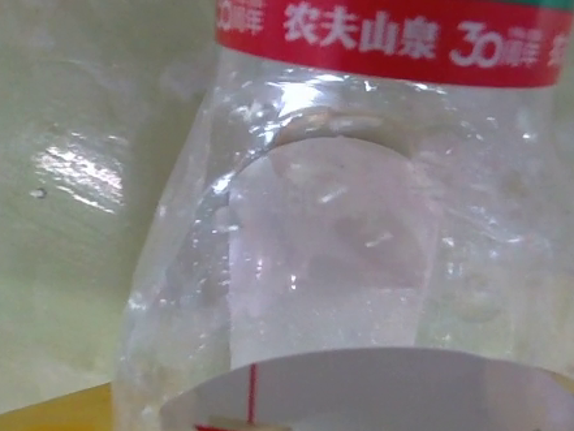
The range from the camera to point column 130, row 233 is 4.2 inches.
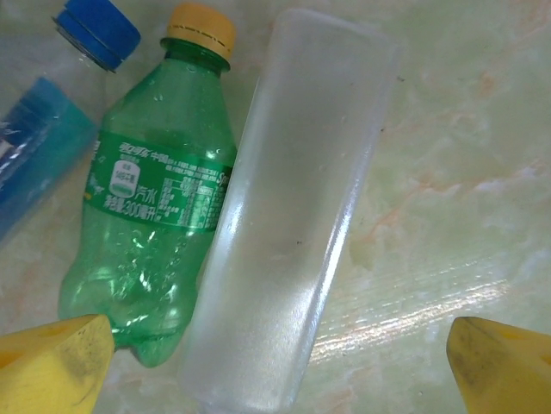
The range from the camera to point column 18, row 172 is 5.7 inches.
